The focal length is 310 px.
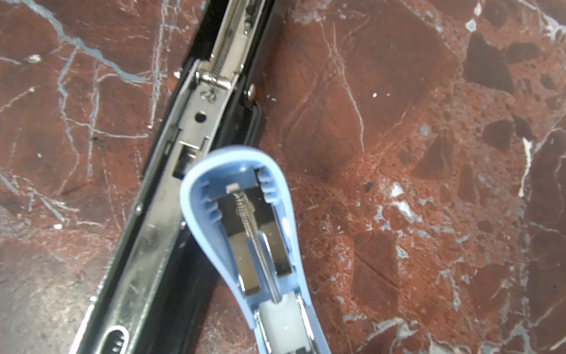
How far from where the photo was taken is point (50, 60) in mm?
149

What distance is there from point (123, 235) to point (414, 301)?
11.0 centimetres

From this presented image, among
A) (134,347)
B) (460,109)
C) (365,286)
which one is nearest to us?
(134,347)

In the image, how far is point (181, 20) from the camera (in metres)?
0.154

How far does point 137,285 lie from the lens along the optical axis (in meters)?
0.098

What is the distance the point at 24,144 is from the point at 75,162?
0.070ft

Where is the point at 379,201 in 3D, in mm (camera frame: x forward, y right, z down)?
(132, 42, 10)

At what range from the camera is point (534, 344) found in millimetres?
115

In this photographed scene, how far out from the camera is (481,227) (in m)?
0.129

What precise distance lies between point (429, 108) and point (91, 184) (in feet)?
0.488

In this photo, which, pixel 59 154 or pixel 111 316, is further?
pixel 59 154

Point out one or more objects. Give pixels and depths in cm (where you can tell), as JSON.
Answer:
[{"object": "small blue stapler", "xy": [247, 232]}, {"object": "long black stapler", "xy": [151, 271], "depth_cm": 9.9}]

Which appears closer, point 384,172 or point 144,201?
point 144,201

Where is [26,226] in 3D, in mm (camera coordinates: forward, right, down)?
(131, -99, 19)

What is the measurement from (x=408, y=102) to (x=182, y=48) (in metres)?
0.104

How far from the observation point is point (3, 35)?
0.152m

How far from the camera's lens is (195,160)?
0.111 meters

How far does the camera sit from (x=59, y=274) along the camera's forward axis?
126 mm
